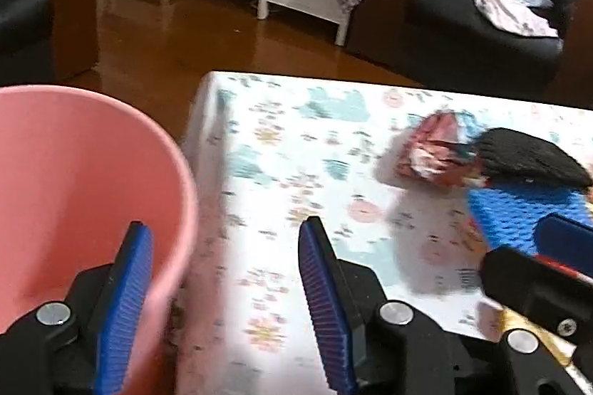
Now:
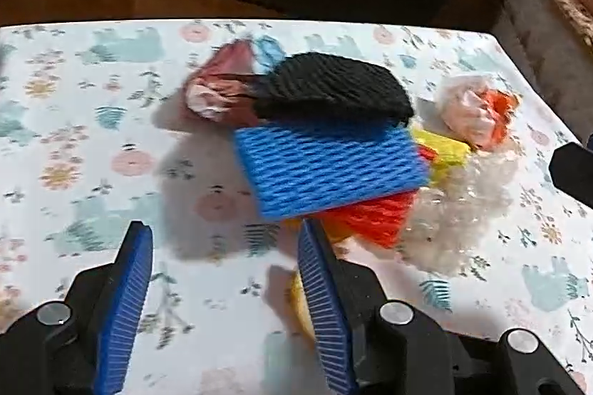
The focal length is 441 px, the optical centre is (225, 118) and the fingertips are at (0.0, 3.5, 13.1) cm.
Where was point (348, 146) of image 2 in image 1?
[548, 208]
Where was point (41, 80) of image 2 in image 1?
[267, 129]
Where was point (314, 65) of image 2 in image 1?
[511, 139]
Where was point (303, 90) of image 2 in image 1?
[521, 162]
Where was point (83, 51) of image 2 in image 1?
[299, 105]
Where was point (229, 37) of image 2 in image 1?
[423, 106]
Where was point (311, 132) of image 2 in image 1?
[521, 194]
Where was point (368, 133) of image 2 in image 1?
[558, 197]
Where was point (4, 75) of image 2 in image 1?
[233, 120]
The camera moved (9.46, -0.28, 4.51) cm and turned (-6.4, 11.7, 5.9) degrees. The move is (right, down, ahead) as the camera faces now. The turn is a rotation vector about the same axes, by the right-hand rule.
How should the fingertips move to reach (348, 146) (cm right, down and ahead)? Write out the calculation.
Match in image 1: (548, 208)
Lens distortion: too large to triangulate
Depth by eye ≈ 20.8 cm
Right of the camera ≈ 6.0 cm
Down from the camera ≈ 1.4 cm
From the fingertips = (right, down, depth) - fingertips = (6.0, 1.4, 20.8) - (0.0, 3.5, 13.1) = (6.0, -2.1, 7.7) cm
Between the fingers? no
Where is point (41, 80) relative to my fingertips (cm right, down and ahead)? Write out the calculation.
Match in image 1: (267, 129)
Lens distortion: too large to triangulate
Depth by eye ≈ 30.0 cm
Right of the camera ≈ -13.4 cm
Down from the camera ≈ -2.7 cm
From the fingertips = (right, down, depth) - fingertips = (-13.4, -2.7, 30.0) - (0.0, 3.5, 13.1) = (-13.4, -6.2, 16.9) cm
Between the fingers? no
